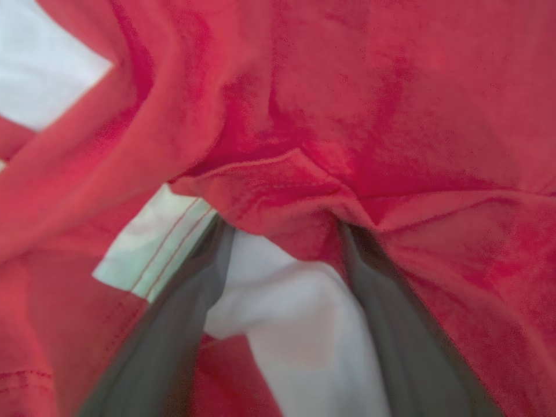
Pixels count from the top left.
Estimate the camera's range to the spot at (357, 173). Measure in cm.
9.2cm
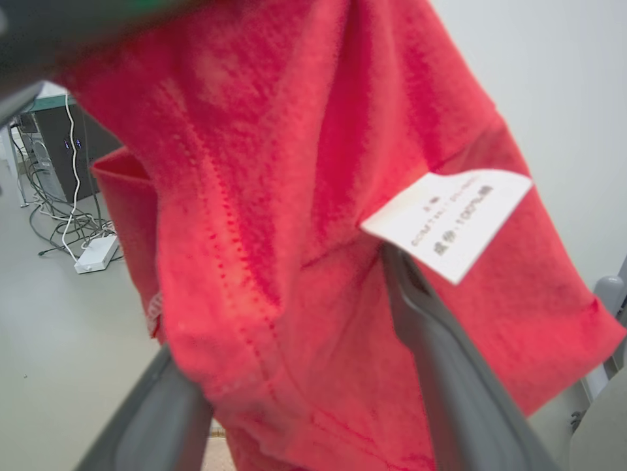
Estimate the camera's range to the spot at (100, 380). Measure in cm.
71.0cm
